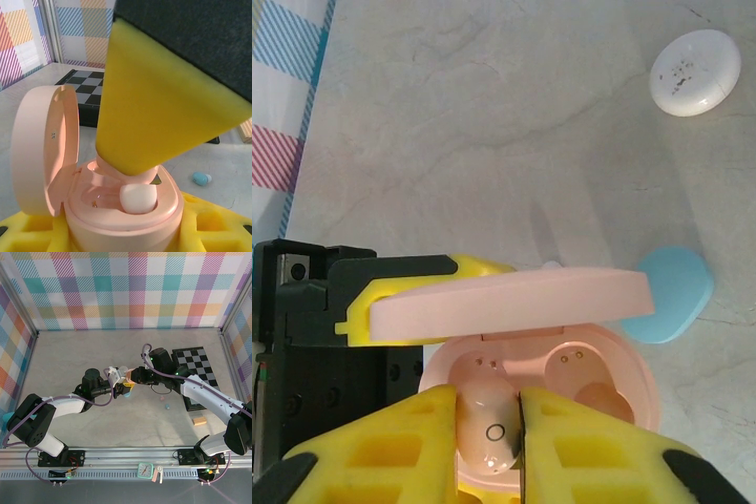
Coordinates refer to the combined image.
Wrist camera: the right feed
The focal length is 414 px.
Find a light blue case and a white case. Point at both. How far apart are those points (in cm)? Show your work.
Light blue case: at (673, 294), depth ≈ 22.8 cm
White case: at (694, 71), depth ≈ 23.8 cm
Difference across the image ≈ 13.0 cm
Depth difference = 23.8 - 22.8 = 1.0 cm
Total distance = sqrt(difference across the image^2 + depth difference^2) = sqrt(13.0^2 + 1.0^2) = 13.0 cm
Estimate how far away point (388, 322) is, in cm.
7.9
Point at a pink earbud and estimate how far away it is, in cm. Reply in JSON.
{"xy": [487, 436], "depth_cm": 8.3}
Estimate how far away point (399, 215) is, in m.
0.44
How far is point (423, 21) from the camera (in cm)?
44.9
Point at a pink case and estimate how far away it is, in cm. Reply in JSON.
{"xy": [540, 363], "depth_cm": 9.9}
